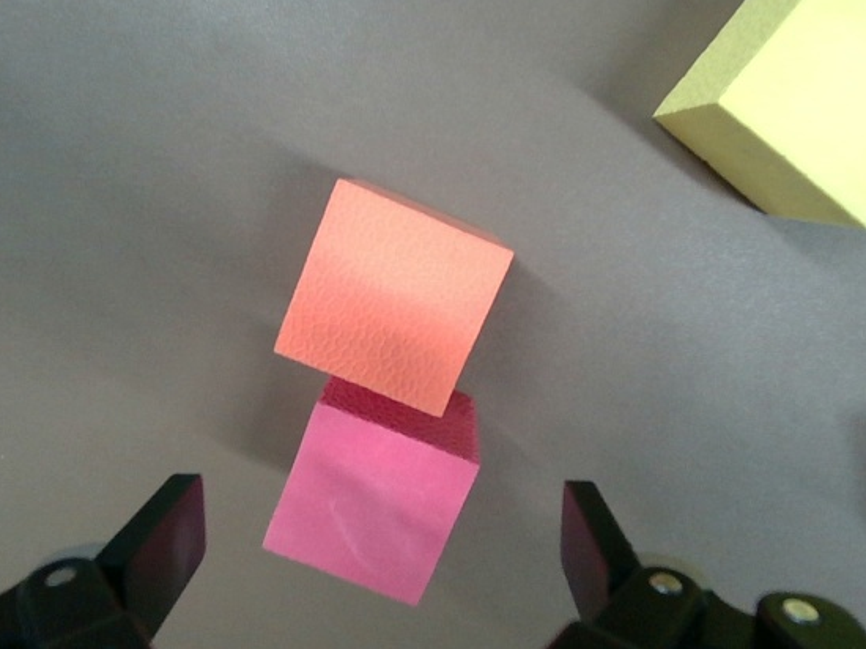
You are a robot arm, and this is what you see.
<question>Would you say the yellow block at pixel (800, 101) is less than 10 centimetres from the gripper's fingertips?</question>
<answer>No</answer>
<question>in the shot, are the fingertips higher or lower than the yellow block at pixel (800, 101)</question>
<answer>Lower</answer>
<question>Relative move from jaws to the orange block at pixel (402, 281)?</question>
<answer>Right: 0.4 centimetres, up: 5.9 centimetres and forward: 3.4 centimetres</answer>
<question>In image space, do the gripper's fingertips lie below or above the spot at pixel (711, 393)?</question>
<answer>Below</answer>
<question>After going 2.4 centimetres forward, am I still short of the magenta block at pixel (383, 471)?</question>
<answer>Yes</answer>
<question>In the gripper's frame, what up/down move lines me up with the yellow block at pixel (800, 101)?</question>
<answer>Up: 11.4 centimetres</answer>
